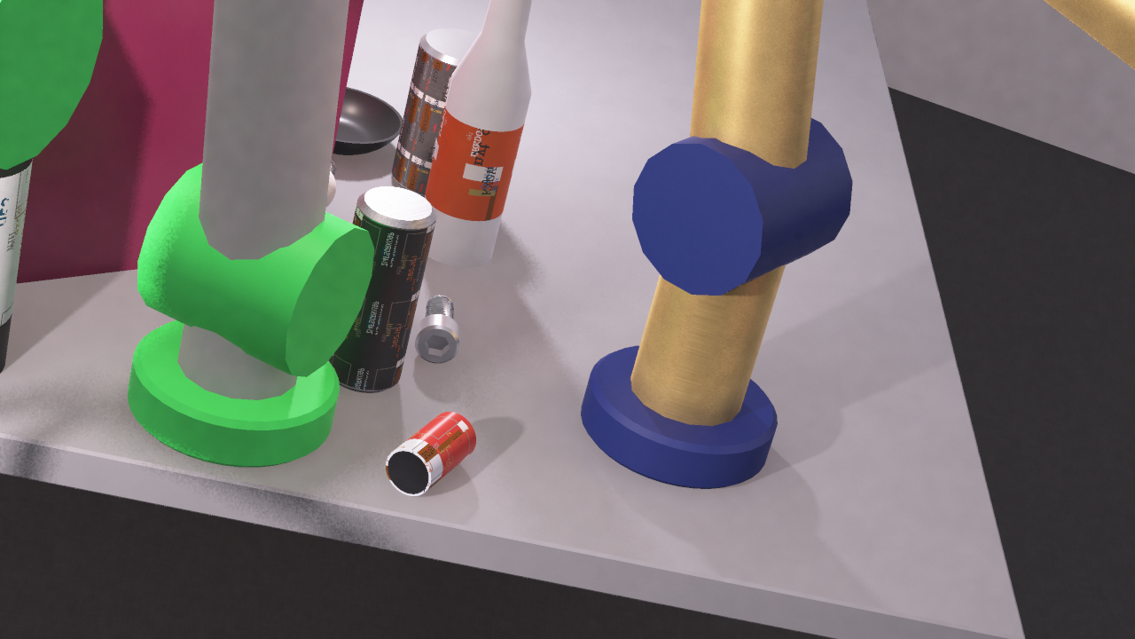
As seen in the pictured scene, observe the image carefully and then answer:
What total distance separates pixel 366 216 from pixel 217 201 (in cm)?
13.9

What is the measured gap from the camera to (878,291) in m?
1.915

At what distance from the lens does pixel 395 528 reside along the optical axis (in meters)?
1.500

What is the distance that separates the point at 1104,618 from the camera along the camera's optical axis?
3.252 meters

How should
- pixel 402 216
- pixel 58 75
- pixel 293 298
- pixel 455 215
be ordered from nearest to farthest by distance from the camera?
pixel 58 75
pixel 293 298
pixel 402 216
pixel 455 215

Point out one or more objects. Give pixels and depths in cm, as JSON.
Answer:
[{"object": "bolt", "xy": [438, 331], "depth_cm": 164.7}]

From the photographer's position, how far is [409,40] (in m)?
2.133

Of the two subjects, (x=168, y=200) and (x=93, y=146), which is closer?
(x=168, y=200)

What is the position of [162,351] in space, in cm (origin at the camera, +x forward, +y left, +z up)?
(152.8, 25.9, -2.1)

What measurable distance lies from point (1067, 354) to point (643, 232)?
2485mm

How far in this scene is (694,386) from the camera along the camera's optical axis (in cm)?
158.6

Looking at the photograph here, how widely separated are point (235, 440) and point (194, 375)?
5.3 centimetres

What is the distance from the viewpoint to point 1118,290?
4.166 metres

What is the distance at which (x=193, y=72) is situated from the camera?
161.7 cm

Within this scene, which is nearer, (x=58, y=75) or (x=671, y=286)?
(x=58, y=75)

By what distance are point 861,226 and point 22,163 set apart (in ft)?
2.654

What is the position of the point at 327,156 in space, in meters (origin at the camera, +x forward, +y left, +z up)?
(1.433, 0.144, 0.098)

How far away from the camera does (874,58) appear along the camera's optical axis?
2.356 metres
